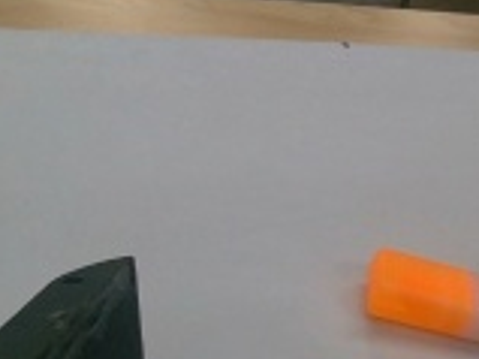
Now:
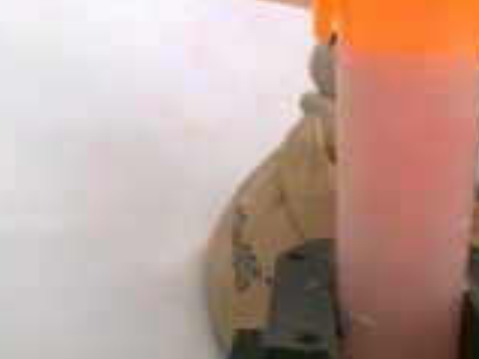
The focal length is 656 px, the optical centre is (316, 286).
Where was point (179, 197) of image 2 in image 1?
out of view
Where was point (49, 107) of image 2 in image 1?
out of view
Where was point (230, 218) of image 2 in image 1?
out of view
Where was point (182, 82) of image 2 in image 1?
out of view
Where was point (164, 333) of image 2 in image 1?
out of view
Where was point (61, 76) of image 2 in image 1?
out of view
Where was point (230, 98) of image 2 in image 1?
out of view
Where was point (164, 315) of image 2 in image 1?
out of view
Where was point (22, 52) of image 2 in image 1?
out of view
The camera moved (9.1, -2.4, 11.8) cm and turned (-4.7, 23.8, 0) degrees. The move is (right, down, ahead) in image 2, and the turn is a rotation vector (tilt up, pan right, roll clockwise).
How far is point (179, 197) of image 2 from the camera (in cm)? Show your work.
Same point in image 1: out of view, so can't triangulate
Estimated depth: about 26.1 cm
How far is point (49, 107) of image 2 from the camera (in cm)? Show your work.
Same point in image 1: out of view, so can't triangulate
Estimated depth: about 25.7 cm
